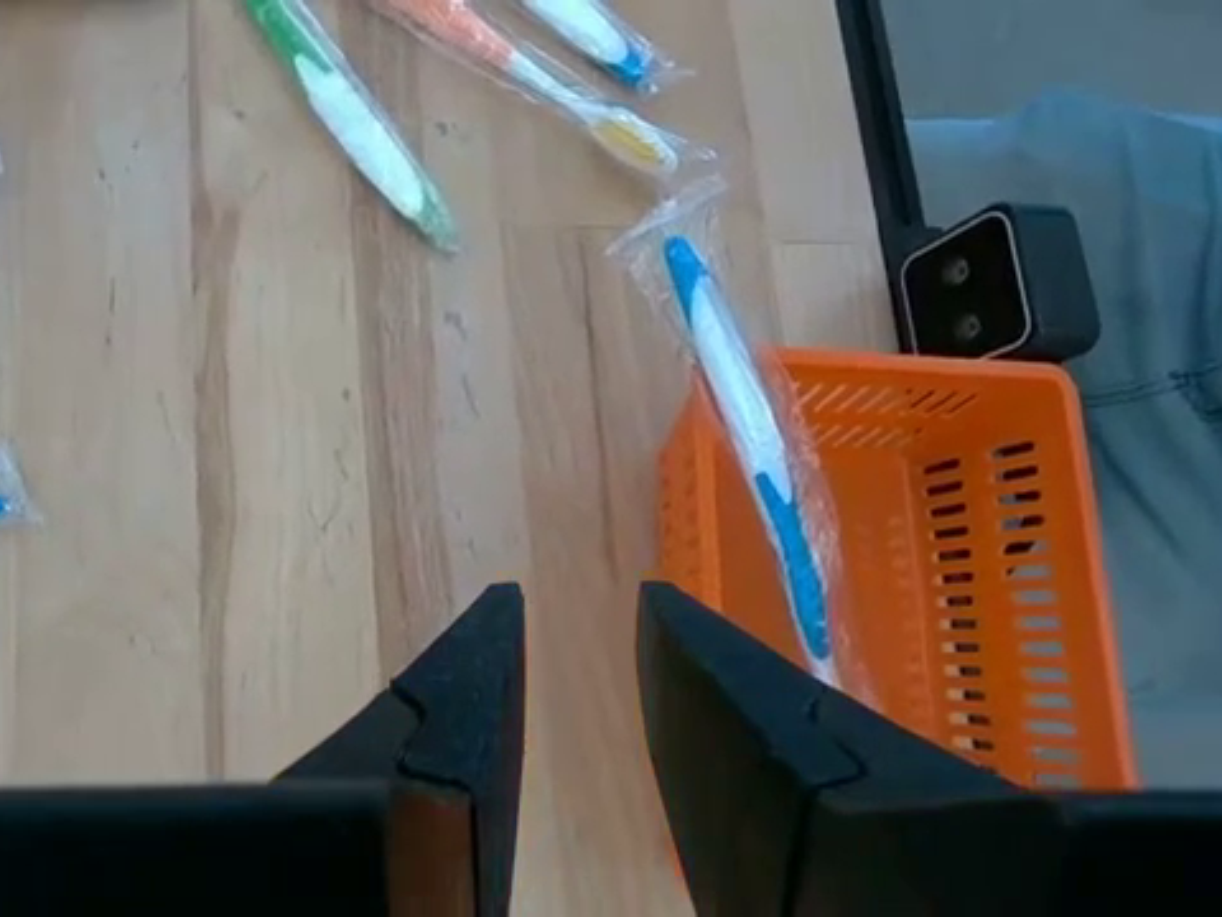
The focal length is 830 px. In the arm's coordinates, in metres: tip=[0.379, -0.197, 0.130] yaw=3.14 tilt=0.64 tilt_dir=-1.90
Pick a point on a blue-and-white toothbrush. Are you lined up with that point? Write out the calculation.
Blue-and-white toothbrush: pixel (731, 373)
Where the gripper would land if it went straight down: (430, 647)
Gap right in the image ≈ 0.060 m
Gap up in the image ≈ 0.060 m
Image right, in the arm's axes = (cos(yaw), sin(yaw)) = (cos(3.14), sin(3.14)) = (-1.000, 0.002)
Image up, in the arm's axes = (-sin(yaw), cos(yaw)) = (-0.002, -1.000)
Move = gap right · image right + gap up · image up = 0.060 · (-1.000, 0.002) + 0.060 · (-0.002, -1.000) = (-0.060, -0.060) m
Goal = tip + move = (0.379, -0.197) + (-0.060, -0.060) = (0.319, -0.257) m
Distance to move = √((-0.060)² + (-0.060)²) = 0.085 m
Lined up (within 0.02 m)? 0.085 ≥ 0.02, so no
